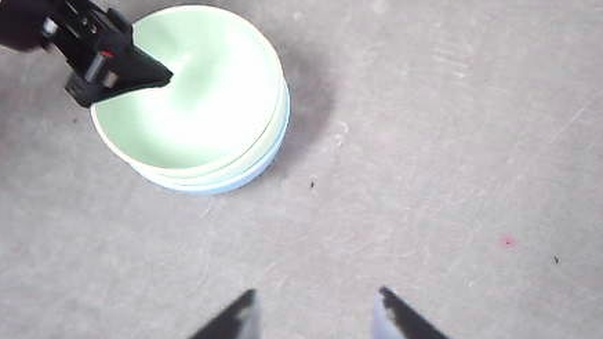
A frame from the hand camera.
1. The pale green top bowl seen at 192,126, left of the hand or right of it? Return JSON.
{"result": "left"}
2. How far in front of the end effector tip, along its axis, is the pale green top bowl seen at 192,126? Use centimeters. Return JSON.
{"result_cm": 35.4}
